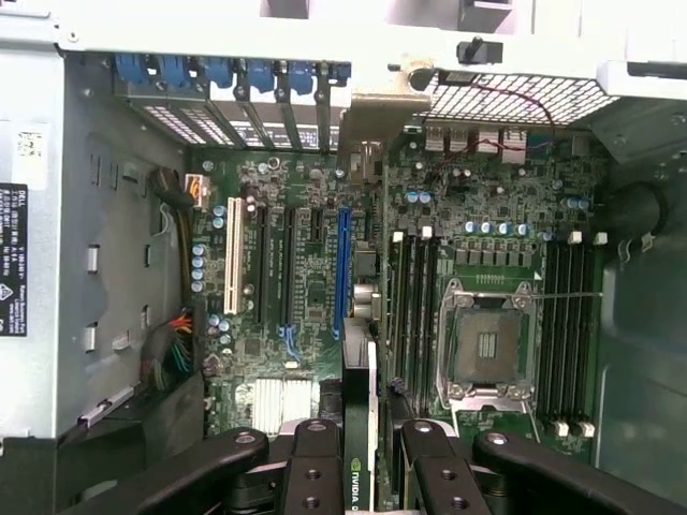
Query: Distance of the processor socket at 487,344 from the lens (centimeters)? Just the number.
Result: 32.9
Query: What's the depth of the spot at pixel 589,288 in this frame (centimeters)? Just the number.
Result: 32.8
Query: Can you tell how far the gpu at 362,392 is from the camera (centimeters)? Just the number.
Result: 13.0
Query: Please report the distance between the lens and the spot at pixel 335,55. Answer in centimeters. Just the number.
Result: 17.2
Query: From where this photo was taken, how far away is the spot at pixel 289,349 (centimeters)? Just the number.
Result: 31.1
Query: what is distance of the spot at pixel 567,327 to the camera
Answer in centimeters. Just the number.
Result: 32.9
